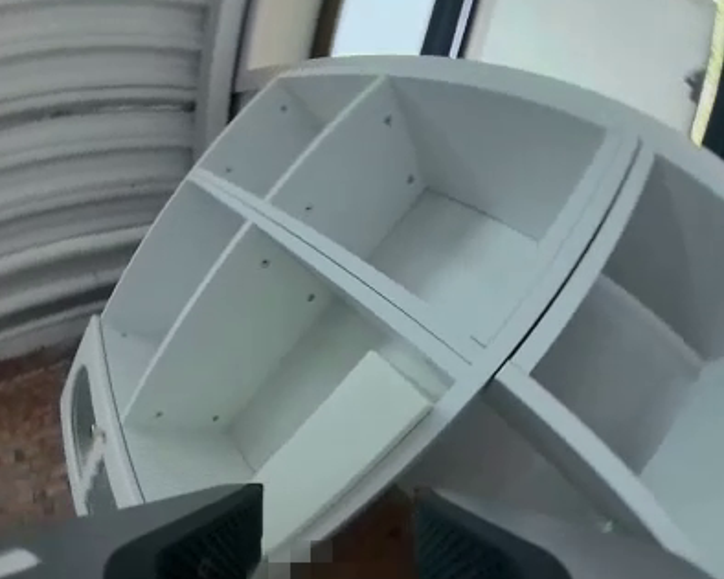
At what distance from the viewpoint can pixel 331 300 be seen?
1.709 feet

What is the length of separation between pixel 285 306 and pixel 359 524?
702mm

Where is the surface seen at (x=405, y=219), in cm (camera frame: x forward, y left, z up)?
(54.1, -8.3, 13.5)

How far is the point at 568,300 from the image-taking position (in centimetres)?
17.4

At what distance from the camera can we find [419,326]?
204 millimetres

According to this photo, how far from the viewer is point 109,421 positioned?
0.30 metres

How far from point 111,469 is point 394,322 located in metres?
0.46

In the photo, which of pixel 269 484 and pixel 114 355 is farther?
pixel 114 355

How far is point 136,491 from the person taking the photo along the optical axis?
0.760 feet

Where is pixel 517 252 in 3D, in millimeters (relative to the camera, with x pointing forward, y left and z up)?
(434, -251, 67)

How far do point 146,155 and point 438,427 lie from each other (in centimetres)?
164.6

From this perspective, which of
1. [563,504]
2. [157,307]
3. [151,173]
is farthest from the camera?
[151,173]

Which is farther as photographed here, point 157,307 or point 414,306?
point 157,307

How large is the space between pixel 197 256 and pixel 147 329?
0.22m

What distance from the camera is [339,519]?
0.525 feet

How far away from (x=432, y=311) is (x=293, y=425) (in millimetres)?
385

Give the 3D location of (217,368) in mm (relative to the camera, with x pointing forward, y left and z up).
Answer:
(405, 238, -123)

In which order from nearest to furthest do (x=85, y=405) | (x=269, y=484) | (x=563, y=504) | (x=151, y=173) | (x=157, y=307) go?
(x=269, y=484) → (x=563, y=504) → (x=85, y=405) → (x=157, y=307) → (x=151, y=173)

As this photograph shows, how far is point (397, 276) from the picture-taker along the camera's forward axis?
50.0cm

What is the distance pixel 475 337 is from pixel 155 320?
69.2cm

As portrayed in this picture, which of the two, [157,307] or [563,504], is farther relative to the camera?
[157,307]

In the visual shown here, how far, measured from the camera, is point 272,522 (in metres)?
0.16

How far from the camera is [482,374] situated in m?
0.17
